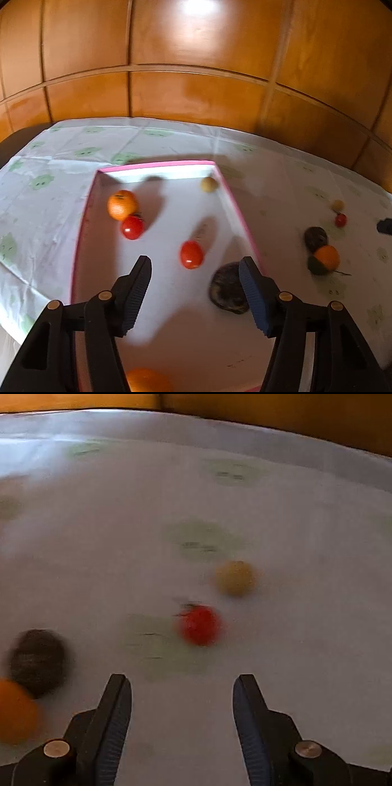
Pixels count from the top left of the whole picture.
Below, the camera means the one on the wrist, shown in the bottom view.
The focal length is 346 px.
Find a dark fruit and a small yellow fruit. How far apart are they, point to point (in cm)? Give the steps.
Dark fruit: pixel (38, 661), depth ≈ 19.7 cm
Small yellow fruit: pixel (235, 578), depth ≈ 22.9 cm
Difference in the image plane ≈ 13.5 cm
Depth difference = 22.9 − 19.7 = 3.2 cm
Distance = √(difference in the image plane² + depth difference²) = √(13.5² + 3.2²) = 13.9 cm
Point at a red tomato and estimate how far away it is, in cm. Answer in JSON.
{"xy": [200, 625], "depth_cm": 21.1}
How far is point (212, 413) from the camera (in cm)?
38.7
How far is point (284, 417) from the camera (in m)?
0.35
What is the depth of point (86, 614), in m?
0.24
